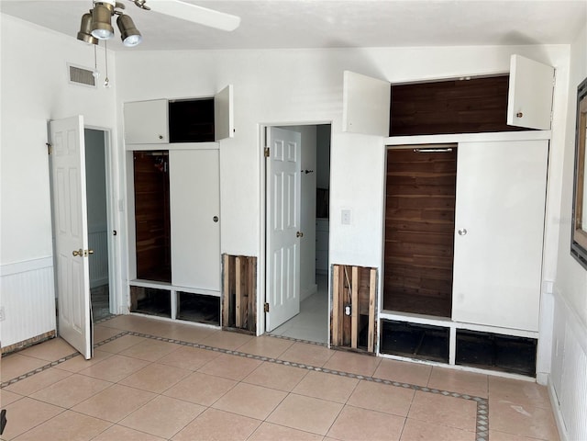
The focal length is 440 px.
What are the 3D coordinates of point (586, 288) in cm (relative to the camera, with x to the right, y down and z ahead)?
(157, 37, 235)

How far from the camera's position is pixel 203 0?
2.88 metres

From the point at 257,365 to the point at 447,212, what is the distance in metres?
2.35

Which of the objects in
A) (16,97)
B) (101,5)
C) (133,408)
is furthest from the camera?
(16,97)

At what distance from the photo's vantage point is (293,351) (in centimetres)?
400

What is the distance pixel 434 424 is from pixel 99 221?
15.9 feet

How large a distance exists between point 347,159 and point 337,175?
0.17 meters

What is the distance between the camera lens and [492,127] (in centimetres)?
384

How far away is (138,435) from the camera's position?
106 inches

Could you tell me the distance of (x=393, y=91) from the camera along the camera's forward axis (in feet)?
13.6

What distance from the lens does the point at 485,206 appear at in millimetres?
3492

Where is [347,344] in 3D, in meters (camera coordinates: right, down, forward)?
(0.50, 1.15, 4.05)

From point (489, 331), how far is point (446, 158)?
1.70 m

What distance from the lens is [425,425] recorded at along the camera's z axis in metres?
2.81

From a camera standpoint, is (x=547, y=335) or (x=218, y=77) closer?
(x=547, y=335)

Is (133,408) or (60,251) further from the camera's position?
(60,251)

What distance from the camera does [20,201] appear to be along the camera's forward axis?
3.81m

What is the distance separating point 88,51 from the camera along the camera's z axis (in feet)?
14.5

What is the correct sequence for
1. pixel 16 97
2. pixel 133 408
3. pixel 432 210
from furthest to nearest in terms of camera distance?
pixel 432 210 > pixel 16 97 > pixel 133 408

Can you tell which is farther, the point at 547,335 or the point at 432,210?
the point at 432,210

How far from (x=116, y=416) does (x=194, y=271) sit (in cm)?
192

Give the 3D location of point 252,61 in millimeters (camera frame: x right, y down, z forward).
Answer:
(-387, -1510, 4156)

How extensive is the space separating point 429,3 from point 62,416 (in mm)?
3549
